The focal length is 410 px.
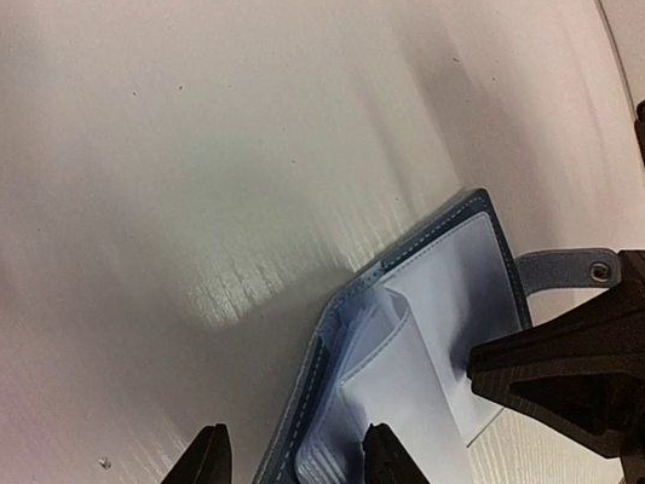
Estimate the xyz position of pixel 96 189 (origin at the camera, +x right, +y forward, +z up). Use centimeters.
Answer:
(-6.3, 10.3, 1.5)

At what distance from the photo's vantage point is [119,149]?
0.10 meters

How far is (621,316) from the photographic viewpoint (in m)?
0.13

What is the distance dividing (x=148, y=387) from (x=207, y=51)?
10.4cm

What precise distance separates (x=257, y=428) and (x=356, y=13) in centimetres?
15.1

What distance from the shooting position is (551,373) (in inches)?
5.25

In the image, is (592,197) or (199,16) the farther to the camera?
(592,197)

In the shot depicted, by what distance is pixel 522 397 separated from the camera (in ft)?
0.47

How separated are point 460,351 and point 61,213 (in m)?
0.15

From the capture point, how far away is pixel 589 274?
0.16 meters

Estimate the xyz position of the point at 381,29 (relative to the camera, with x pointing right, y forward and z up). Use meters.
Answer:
(0.024, 0.142, 0.081)

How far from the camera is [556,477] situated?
0.724 feet

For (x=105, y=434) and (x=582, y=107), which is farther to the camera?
(x=582, y=107)

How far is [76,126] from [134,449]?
9.9cm

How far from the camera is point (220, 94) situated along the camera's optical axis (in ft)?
0.39

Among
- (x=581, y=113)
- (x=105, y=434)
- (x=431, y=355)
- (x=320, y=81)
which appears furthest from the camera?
(x=581, y=113)

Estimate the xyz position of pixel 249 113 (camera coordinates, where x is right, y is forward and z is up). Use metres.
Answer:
(-0.022, 0.122, 0.040)

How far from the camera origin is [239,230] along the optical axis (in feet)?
0.40

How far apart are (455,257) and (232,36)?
115 millimetres

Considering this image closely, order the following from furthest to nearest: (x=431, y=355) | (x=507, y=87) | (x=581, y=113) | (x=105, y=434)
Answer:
(x=581, y=113) → (x=507, y=87) → (x=431, y=355) → (x=105, y=434)

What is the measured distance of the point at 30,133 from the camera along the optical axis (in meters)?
0.09

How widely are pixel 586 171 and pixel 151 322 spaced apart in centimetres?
23.7

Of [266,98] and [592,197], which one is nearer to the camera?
[266,98]
